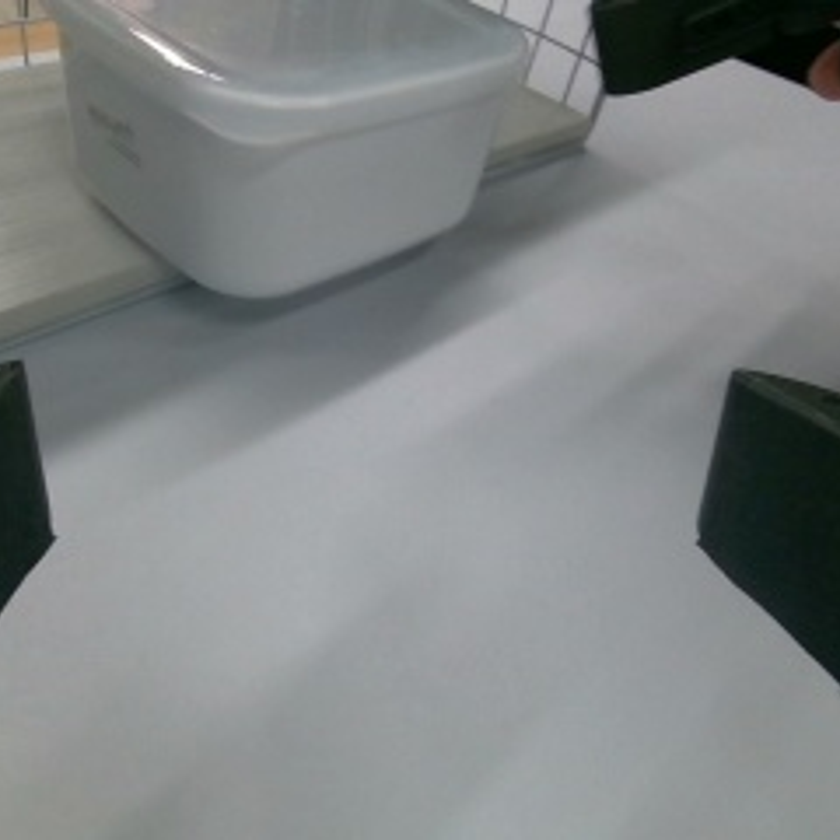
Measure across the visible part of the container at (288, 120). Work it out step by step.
Real size ≈ 13.1 cm
Edge pixels: (75, 148), (488, 148)
Size in the image = 488 - 75 = 413 px
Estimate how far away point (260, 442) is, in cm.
20.7
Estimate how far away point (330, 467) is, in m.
0.204
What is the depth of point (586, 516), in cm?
20.3
